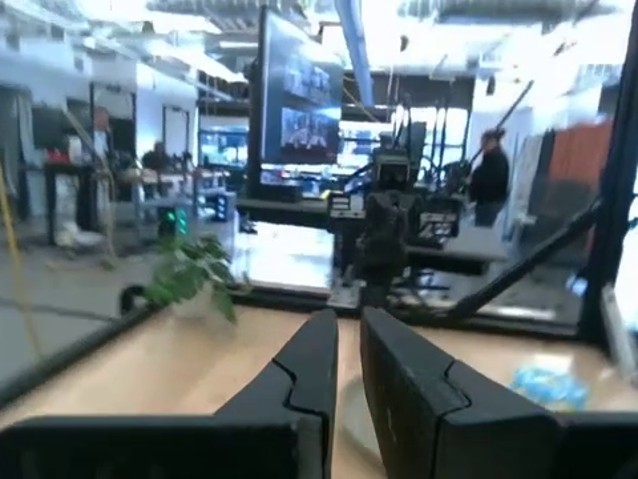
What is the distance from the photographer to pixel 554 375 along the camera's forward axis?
0.519 meters

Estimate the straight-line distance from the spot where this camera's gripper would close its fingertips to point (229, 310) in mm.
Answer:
558

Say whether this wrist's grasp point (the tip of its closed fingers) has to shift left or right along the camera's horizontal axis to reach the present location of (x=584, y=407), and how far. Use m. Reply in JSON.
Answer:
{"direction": "right", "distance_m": 0.302}

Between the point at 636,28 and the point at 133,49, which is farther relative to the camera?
the point at 133,49

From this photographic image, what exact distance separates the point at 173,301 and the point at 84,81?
4108 mm

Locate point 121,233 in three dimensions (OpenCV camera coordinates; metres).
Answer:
(-1.846, -0.056, 3.940)

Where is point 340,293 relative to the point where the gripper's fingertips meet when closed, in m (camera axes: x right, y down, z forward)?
(0.035, 0.085, 0.734)

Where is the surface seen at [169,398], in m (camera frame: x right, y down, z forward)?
(-0.166, 0.176, 0.467)

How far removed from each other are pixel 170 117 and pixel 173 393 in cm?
417.7

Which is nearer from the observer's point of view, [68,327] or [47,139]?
[68,327]

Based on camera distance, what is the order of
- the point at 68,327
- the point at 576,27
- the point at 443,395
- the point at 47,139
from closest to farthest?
1. the point at 443,395
2. the point at 68,327
3. the point at 576,27
4. the point at 47,139

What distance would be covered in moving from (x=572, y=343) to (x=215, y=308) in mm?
589

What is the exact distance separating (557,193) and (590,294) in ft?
9.809

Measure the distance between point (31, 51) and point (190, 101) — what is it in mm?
1410

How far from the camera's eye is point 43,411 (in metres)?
0.423

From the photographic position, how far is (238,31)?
4.223 metres

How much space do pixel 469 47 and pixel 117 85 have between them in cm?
320.1

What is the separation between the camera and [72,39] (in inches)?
151.01

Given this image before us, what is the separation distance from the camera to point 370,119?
3867 mm

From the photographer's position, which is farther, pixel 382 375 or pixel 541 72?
pixel 541 72

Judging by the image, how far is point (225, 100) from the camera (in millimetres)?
4317

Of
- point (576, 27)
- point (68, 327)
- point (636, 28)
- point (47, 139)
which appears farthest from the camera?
point (47, 139)

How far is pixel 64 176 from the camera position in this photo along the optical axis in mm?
3744

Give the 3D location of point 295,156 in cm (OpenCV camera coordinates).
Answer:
(-7.7, -26.7, 138.8)

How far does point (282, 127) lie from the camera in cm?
129.3

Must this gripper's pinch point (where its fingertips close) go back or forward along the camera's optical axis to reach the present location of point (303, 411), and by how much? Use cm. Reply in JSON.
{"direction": "back", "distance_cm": 5.2}

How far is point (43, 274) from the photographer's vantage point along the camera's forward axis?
124.63 inches
